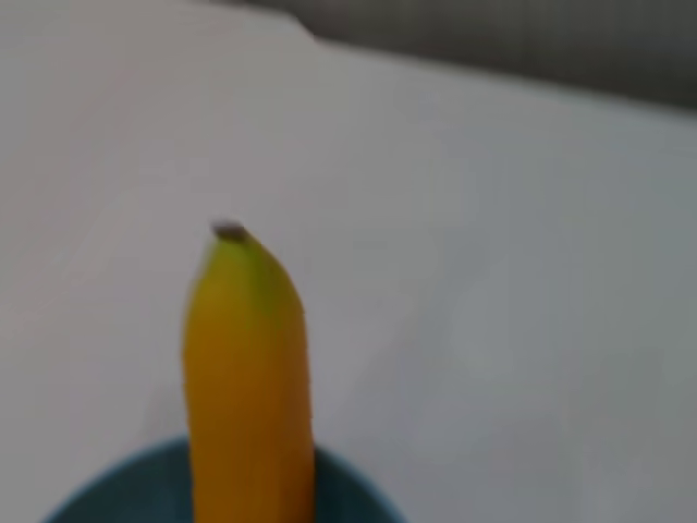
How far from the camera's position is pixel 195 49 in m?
0.566

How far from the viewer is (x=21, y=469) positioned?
1.002 feet

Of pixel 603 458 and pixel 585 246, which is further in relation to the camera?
pixel 585 246

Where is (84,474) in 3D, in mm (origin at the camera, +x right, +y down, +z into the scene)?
(-122, 95, 300)

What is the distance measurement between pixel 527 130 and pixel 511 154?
29 mm

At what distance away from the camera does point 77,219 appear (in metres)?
0.425

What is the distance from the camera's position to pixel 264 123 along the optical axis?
1.580ft

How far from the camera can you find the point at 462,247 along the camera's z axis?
37.9cm

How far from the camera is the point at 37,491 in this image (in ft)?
0.973

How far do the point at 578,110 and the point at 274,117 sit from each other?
8.47 inches

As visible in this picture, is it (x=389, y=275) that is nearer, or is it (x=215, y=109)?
(x=389, y=275)

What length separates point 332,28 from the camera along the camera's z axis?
0.544 meters

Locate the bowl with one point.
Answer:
[121,490]

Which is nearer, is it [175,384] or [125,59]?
[175,384]

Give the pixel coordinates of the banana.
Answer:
[245,371]

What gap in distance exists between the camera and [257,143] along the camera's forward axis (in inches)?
18.35

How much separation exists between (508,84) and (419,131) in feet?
0.274

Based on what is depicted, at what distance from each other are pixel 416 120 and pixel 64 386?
0.283m

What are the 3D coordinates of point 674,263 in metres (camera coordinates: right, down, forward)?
(0.171, 0.000, 0.357)
